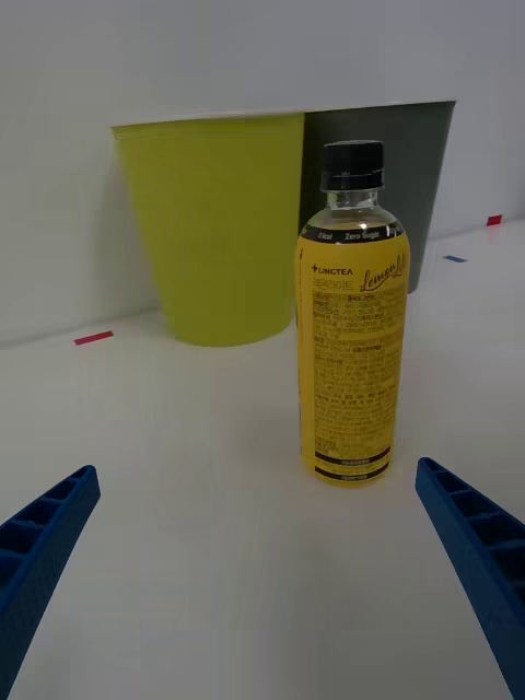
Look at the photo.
The z-distance from the camera to the bottle located at [351, 328] is 9.0 inches.
The depth of the surface at [153, 143] is 14.7 inches.
The bottle located at [351, 328] and the surface at [34, 59] are 17.3 inches apart.
Checking the surface at [140, 325] against the surface at [433, 478], the one with less depth is the surface at [433, 478].
Given the surface at [107, 638] and the surface at [34, 59], the farther one from the lens is the surface at [34, 59].
In this image, the depth of the surface at [246, 155] is roughly 15.0 inches.
